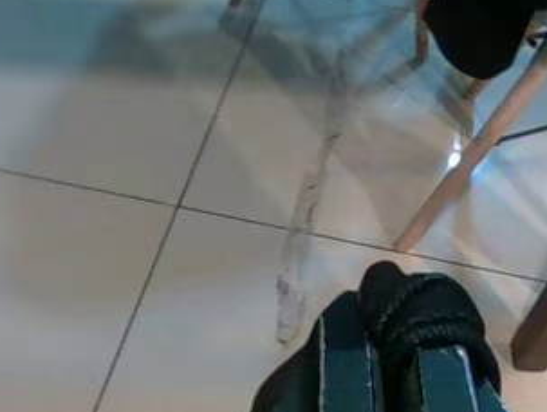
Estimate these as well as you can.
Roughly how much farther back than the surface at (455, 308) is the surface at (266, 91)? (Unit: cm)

111.0cm behind.

